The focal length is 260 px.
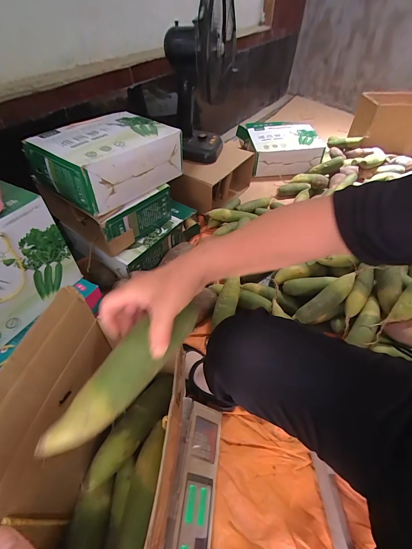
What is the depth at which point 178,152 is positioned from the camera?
0.857m

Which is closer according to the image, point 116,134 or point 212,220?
point 116,134

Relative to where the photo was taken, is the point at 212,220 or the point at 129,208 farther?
the point at 212,220

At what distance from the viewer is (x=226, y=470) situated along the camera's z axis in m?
0.584

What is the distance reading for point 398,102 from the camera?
4.852ft

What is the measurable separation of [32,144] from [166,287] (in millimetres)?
685

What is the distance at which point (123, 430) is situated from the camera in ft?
1.422

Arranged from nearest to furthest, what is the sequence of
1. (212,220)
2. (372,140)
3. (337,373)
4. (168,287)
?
1. (168,287)
2. (337,373)
3. (212,220)
4. (372,140)

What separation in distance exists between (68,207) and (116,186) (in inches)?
11.79

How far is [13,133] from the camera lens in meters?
0.760

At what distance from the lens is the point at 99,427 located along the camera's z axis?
27.0 centimetres

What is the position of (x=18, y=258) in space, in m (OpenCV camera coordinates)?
(-0.414, -0.035, 0.579)

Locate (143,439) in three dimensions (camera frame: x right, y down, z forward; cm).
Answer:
(-10.6, 27.9, 44.6)

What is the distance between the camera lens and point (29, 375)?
0.290 meters

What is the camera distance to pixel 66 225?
94.5 centimetres

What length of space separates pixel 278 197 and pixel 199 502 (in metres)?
1.210

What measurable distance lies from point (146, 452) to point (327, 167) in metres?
1.417

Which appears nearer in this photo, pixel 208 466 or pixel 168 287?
pixel 168 287

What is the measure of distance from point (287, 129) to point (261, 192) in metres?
0.424

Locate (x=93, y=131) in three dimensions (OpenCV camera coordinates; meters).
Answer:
(-0.323, -0.411, 0.753)

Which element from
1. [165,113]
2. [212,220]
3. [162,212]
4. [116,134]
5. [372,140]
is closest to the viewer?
[116,134]

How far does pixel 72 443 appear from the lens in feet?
0.848

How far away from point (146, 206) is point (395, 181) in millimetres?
680
